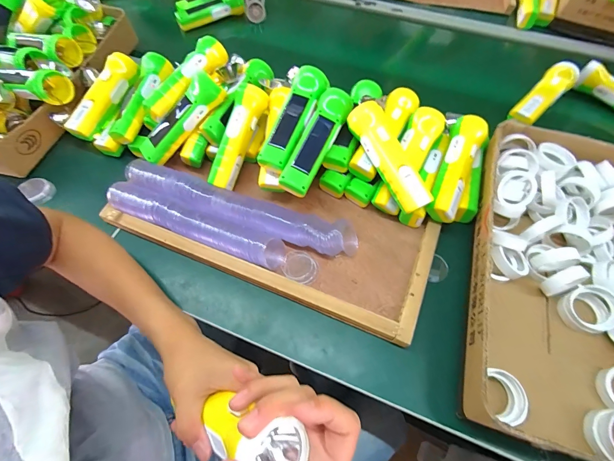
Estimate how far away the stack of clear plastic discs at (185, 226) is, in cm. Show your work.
Opposite edges: (107, 189), (284, 258)
Actual size ≈ 28.3 cm
Size in pixels = sqrt((284 - 107)^2 + (258 - 189)^2) = 190 px
Focal length ≈ 310 px
Distance from the camera = focal length * actual size / size in pixels = 310 * 28.3 / 190 = 46.2 cm
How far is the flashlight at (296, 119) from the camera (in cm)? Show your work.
Opposite edges: (318, 68), (264, 166)
Actual size ≈ 16.8 cm
Size in pixels = sqrt((318 - 264)^2 + (166 - 68)^2) = 112 px
Distance from the camera = focal length * actual size / size in pixels = 310 * 16.8 / 112 = 46.5 cm
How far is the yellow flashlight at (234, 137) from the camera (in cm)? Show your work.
Opposite edges: (255, 85), (221, 187)
Actual size ≈ 16.8 cm
Size in pixels = sqrt((255 - 221)^2 + (187 - 85)^2) = 108 px
Distance from the camera = focal length * actual size / size in pixels = 310 * 16.8 / 108 = 48.2 cm
